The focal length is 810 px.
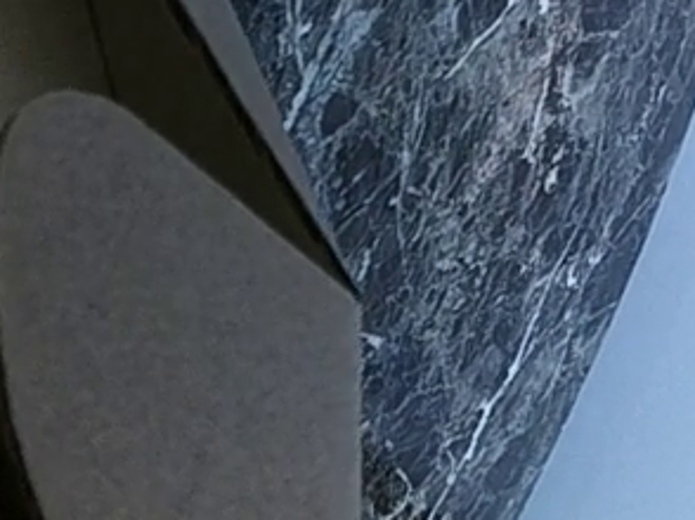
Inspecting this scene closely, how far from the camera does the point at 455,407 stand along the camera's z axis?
483 mm

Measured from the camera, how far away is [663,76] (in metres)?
0.45

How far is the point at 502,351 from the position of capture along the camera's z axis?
486mm

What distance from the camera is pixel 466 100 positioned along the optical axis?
330 mm

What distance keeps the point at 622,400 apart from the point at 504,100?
389 millimetres

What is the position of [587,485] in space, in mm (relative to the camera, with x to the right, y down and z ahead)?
(215, 208, 697)

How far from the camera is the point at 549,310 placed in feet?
1.65

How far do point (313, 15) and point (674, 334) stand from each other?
18.14 inches

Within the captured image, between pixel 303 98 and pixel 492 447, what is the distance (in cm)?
37.4

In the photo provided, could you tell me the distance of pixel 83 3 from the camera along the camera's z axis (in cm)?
17.1

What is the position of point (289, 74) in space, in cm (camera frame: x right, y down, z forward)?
(-1.9, -6.0, 25.8)

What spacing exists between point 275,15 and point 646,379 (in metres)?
0.50

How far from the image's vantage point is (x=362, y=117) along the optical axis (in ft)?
0.96

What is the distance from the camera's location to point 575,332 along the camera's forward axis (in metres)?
0.56

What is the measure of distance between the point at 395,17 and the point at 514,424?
37.0 cm

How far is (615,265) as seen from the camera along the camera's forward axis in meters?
0.55

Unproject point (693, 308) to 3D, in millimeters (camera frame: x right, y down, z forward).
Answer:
(263, 42, 581)
